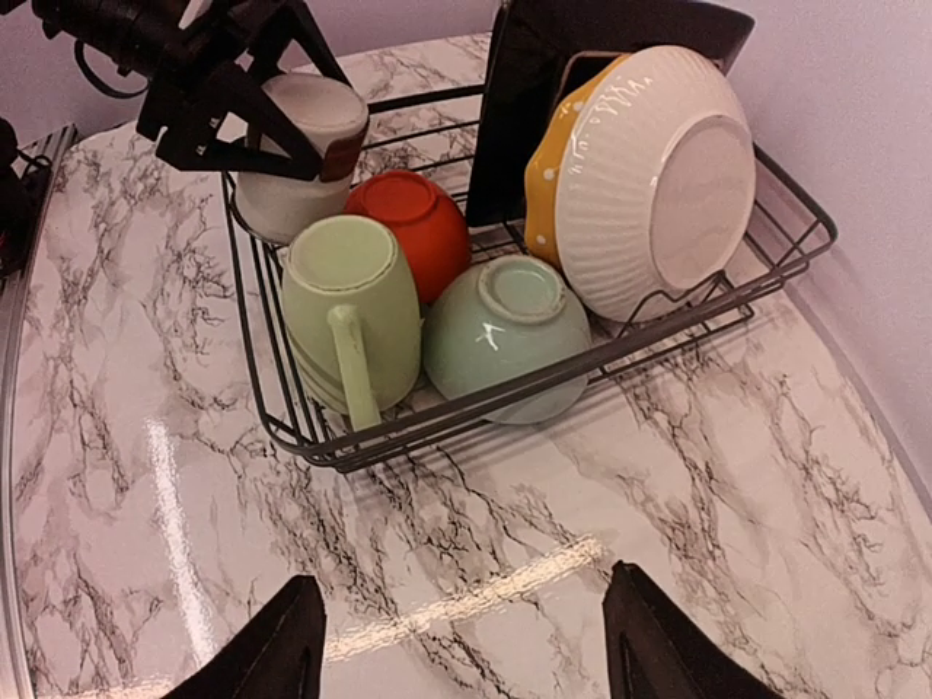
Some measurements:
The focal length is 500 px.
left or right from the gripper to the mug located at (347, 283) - left
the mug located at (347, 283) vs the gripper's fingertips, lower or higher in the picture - higher
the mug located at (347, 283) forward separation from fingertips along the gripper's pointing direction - 16.2 centimeters
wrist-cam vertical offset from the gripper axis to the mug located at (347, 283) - 1.0 centimeters up
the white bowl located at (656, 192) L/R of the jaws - right
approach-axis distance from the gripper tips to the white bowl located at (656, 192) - 21.3 centimeters
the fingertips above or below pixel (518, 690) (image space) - above
